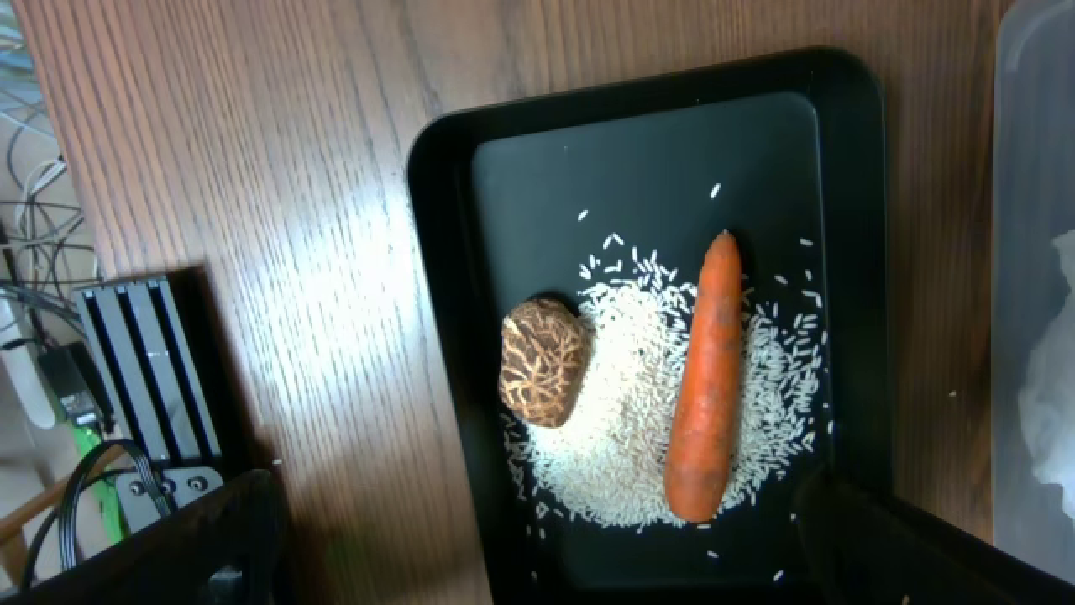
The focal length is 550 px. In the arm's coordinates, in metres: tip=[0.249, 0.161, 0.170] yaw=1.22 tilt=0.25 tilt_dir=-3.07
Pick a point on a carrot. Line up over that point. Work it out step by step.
Carrot: at (702, 426)
Going straight down, the gripper lands at: (578, 292)
Error right in the picture ≈ 0.059 m
Error up in the picture ≈ -0.055 m
Picture right, in the arm's axes = (cos(yaw), sin(yaw)) = (cos(1.22), sin(1.22)) = (0.344, 0.939)
Picture up, in the arm's axes = (-sin(yaw), cos(yaw)) = (-0.939, 0.344)
Move = error right × picture right + error up × picture up = 0.059 × (0.344, 0.939) + (-0.055) × (-0.939, 0.344) = (0.072, 0.036) m
Target = tip + move = (0.249, 0.161) + (0.072, 0.036) = (0.321, 0.197) m
Distance to move = √(0.072² + 0.036²) = 0.080 m
Lined up before moving (within 0.02 m)? 0.080 ≥ 0.02, so no
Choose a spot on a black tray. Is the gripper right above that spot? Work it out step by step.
Black tray: at (763, 126)
Going straight down, the gripper lands at: (578, 292)
Error right in the picture ≈ 0.079 m
Error up in the picture ≈ 0.079 m
Picture right, in the arm's axes = (cos(yaw), sin(yaw)) = (cos(1.22), sin(1.22)) = (0.344, 0.939)
Picture up, in the arm's axes = (-sin(yaw), cos(yaw)) = (-0.939, 0.344)
Move = error right × picture right + error up × picture up = 0.079 × (0.344, 0.939) + 0.079 × (-0.939, 0.344) = (-0.047, 0.101) m
Target = tip + move = (0.249, 0.161) + (-0.047, 0.101) = (0.202, 0.262) m
Distance to move = √((-0.047)² + 0.101²) = 0.111 m
Lined up (within 0.02 m)? 0.111 ≥ 0.02, so no
